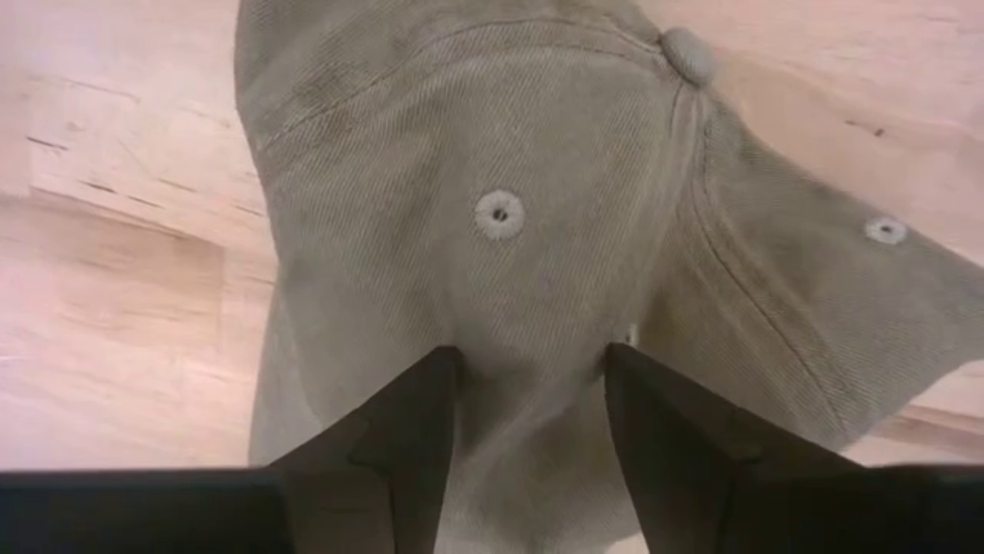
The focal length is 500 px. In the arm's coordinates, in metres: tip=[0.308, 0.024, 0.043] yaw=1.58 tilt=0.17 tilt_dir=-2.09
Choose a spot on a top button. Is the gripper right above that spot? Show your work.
Top button: pixel (688, 54)
Where the gripper would land: (535, 365)
Error right in the image ≈ 0.033 m
Error up in the image ≈ 0.068 m
Image right, in the arm's axes = (cos(yaw), sin(yaw)) = (cos(1.58), sin(1.58)) = (-0.009, 1.000)
Image up, in the arm's axes = (-sin(yaw), cos(yaw)) = (-1.000, -0.009)
Move = error right × image right + error up × image up = 0.033 × (-0.009, 1.000) + 0.068 × (-1.000, -0.009) = (-0.068, 0.032) m
Target = tip + move = (0.308, 0.024) + (-0.068, 0.032) = (0.240, 0.056) m
Distance to move = √((-0.068)² + 0.032²) = 0.075 m
Lined up (within 0.02 m)? 0.075 ≥ 0.02, so no
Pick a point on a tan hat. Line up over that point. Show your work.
Tan hat: pixel (531, 202)
Where the gripper would land: (535, 365)
Error right in the image ≈ -0.002 m
Error up in the image ≈ 0.036 m
Image right, in the arm's axes = (cos(yaw), sin(yaw)) = (cos(1.58), sin(1.58)) = (-0.009, 1.000)
Image up, in the arm's axes = (-sin(yaw), cos(yaw)) = (-1.000, -0.009)
Move = error right × image right + error up × image up = -0.002 × (-0.009, 1.000) + 0.036 × (-1.000, -0.009) = (-0.036, -0.002) m
Target = tip + move = (0.308, 0.024) + (-0.036, -0.002) = (0.272, 0.022) m
Distance to move = √((-0.036)² + (-0.002)²) = 0.036 m
Lined up to begin with (within 0.02 m)? 0.036 ≥ 0.02, so no
